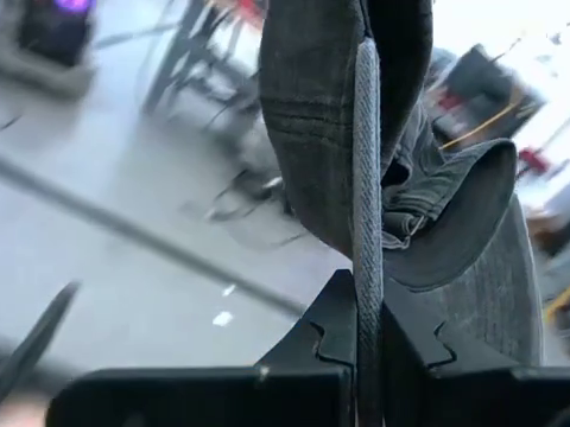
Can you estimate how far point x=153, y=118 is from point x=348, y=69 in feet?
8.7ft
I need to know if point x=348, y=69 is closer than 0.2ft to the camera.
no
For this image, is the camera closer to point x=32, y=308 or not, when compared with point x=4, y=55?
yes
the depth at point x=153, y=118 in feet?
8.4ft
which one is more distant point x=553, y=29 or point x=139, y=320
point x=553, y=29
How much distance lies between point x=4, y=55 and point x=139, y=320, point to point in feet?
4.9ft
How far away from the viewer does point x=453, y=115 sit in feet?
8.9ft
